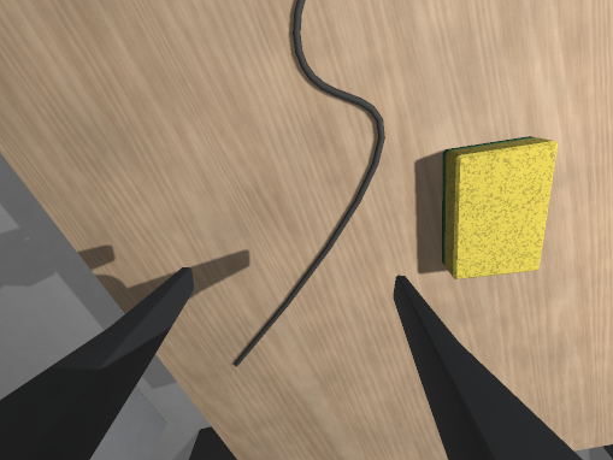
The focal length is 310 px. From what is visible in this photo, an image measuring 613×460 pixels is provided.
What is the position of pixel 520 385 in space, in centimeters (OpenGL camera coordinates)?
(21.7, -15.8, -31.1)

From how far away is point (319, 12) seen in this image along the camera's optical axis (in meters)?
0.192

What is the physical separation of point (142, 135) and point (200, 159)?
0.145ft

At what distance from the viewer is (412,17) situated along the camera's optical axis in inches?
7.53

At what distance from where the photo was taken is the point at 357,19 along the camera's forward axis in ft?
0.633

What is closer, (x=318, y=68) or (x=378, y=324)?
(x=318, y=68)

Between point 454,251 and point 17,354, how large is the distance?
6.116 feet

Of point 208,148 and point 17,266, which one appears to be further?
point 17,266

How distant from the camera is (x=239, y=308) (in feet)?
0.943

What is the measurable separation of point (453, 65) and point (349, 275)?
6.74 inches

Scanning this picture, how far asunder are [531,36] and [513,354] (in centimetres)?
26.8

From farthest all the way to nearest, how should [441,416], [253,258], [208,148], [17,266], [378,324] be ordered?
[17,266], [378,324], [253,258], [208,148], [441,416]

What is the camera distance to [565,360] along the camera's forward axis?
296 millimetres

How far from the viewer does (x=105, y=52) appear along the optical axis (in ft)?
0.677

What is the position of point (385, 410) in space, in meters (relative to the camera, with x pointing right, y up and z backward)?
(0.086, -0.195, -0.334)

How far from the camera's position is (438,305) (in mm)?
276

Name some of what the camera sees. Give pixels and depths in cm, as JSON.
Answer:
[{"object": "sponge", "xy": [495, 206], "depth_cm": 21.0}]

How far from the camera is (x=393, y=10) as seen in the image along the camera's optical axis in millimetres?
190
